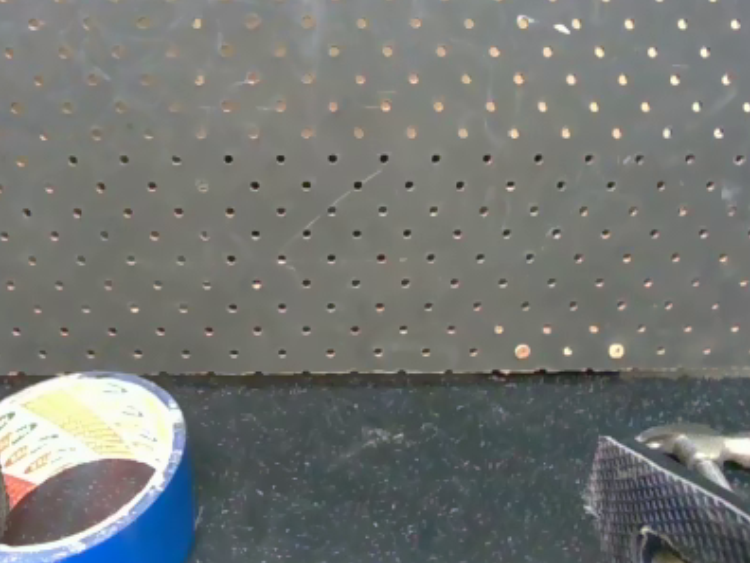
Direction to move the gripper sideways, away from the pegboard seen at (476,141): left.
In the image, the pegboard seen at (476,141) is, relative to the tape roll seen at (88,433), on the right.
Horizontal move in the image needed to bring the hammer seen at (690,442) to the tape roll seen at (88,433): left.
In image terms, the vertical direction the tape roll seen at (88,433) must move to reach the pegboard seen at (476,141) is up.
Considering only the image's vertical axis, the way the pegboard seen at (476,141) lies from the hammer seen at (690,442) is up.
